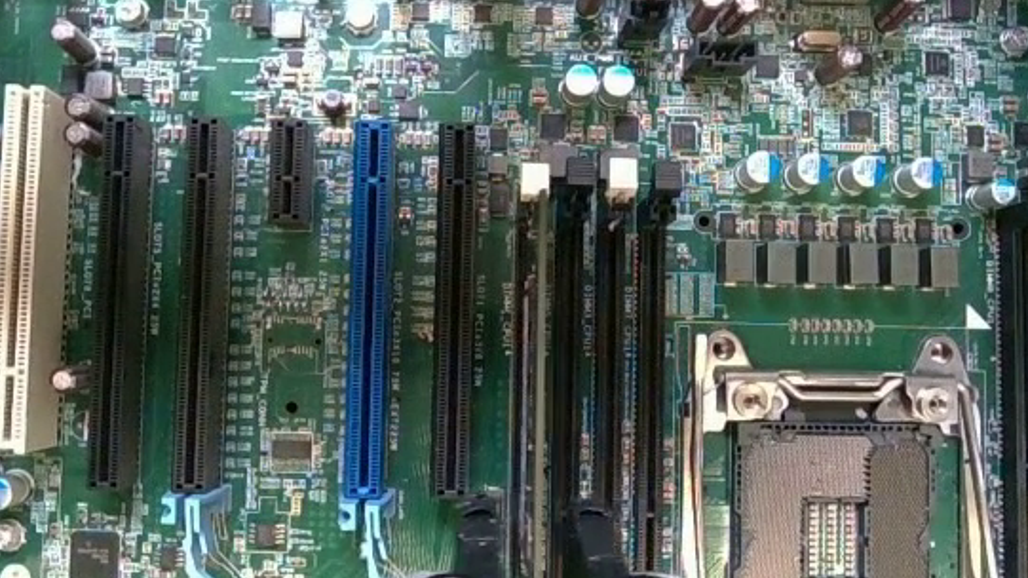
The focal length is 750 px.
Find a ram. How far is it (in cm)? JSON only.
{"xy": [525, 426], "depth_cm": 18.4}
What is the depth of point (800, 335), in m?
0.188
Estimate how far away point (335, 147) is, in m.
0.189
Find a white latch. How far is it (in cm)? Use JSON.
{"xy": [534, 179], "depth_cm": 17.1}
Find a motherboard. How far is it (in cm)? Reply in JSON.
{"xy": [304, 426], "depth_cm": 18.5}
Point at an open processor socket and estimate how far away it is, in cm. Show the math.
Position in the image: (838, 502)
Endpoints: (680, 500), (988, 506)
Span in pixels = sqrt((988 - 680)^2 + (506 - 500)^2) = 308 px
Real span: about 7.5 cm
Distance from the camera = focal length * real span / span in pixels = 750 * 7.5 / 308 = 18.3 cm
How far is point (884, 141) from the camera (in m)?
0.191
